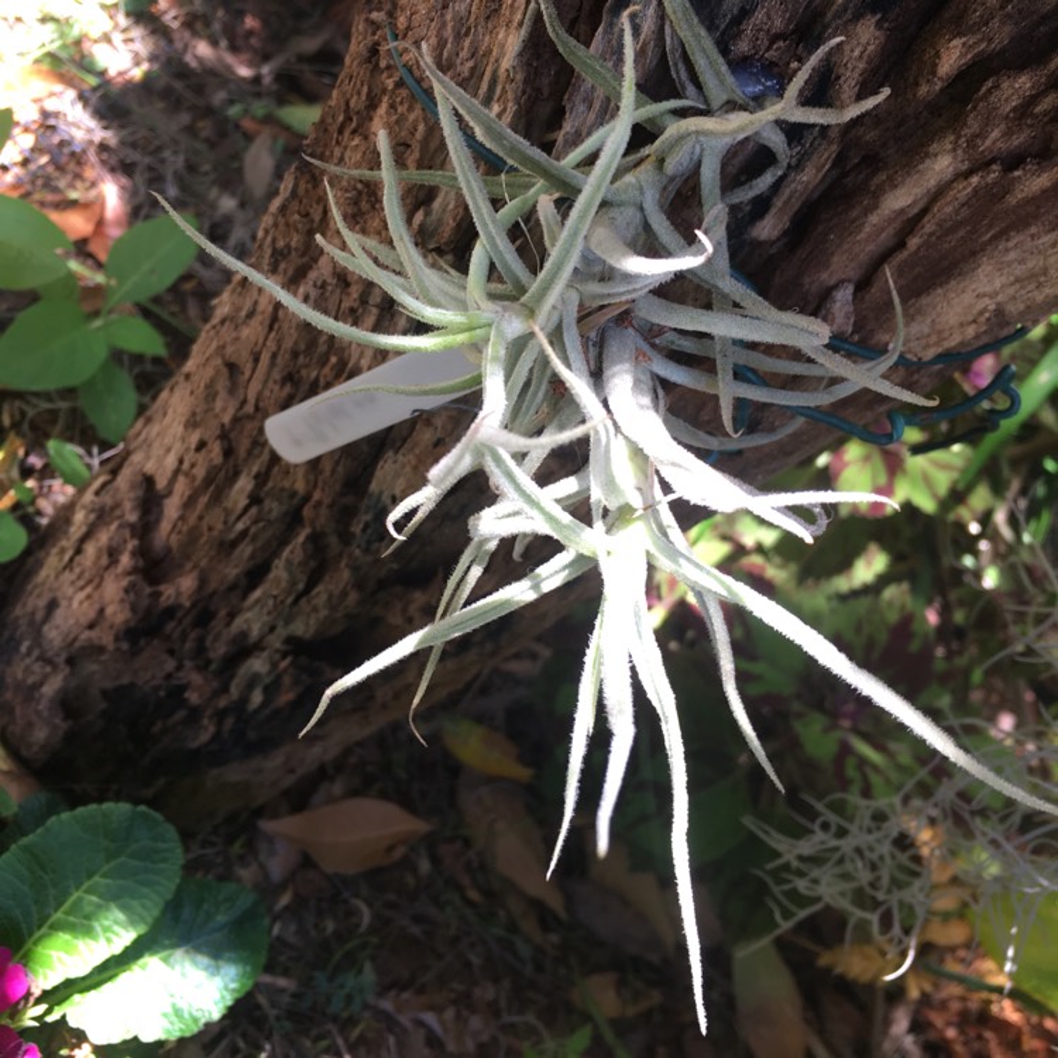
Taking depth into account, the spot at pixel (160,710) and the broad green leaf seen at (177,968) are 119 mm apart.
The distance from the camera to the fallen dry leaf seen at (350,832) is 795 mm.
Of the two, the silvery green leaf seen at (322,318) and the broad green leaf seen at (177,968), the one nearest the camera is the silvery green leaf.
The distance between the lens and the white plastic plant label seen at (364,405) is 515 mm.
The scene depth at the spot at pixel (160,710) is 662 mm.
The estimated depth of the spot at pixel (19,37) from the camera is 852 mm.
The spot at pixel (711,896) appears at a camera distance of 856 mm.
